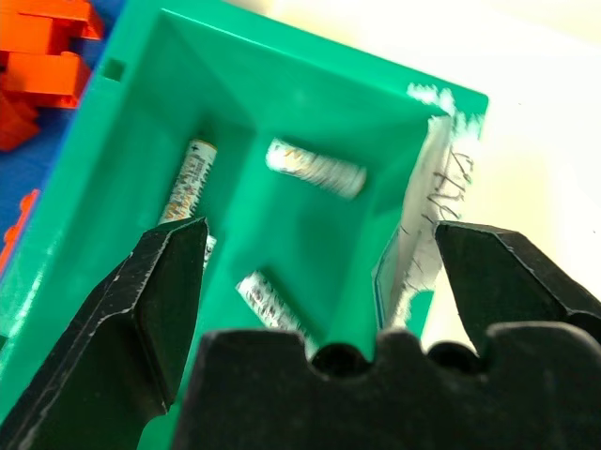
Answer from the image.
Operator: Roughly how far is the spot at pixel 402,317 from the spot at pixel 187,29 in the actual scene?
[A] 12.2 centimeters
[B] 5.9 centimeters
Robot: A
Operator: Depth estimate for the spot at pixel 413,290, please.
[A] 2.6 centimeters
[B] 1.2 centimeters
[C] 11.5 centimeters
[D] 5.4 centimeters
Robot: C
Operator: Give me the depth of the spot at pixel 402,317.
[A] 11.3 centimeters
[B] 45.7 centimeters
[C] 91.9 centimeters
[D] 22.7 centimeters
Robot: A
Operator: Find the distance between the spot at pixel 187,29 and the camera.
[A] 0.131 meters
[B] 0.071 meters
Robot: A
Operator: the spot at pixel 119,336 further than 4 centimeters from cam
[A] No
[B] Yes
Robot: B
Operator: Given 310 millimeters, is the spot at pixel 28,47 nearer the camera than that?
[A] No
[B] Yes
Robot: B
